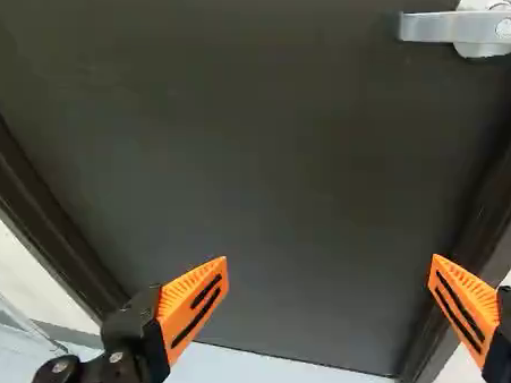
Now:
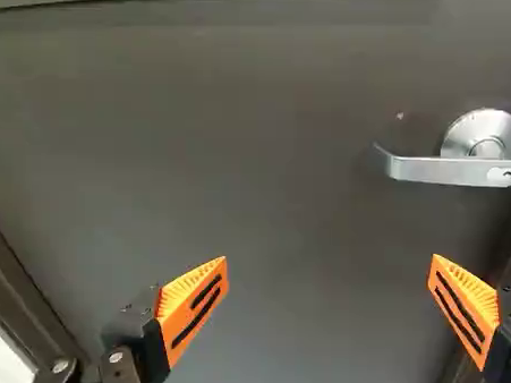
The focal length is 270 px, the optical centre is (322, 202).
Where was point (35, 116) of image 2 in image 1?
[43, 2]
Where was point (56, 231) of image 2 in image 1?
[69, 136]
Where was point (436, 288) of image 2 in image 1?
on the gripper
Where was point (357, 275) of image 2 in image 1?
[362, 173]
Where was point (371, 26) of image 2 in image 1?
out of view
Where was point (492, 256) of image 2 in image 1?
[495, 146]
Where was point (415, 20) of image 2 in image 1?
out of view
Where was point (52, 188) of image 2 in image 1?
[63, 86]
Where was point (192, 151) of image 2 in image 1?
[199, 34]
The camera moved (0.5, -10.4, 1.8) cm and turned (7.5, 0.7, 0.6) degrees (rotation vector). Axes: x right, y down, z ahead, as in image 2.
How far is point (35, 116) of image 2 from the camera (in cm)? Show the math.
Match in image 1: (43, 2)
Lens distortion: too large to triangulate
Depth ≈ 36.2 cm
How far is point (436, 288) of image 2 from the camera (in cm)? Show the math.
Match in image 1: it moves with the camera, so can't triangulate
Depth ≈ 17.2 cm
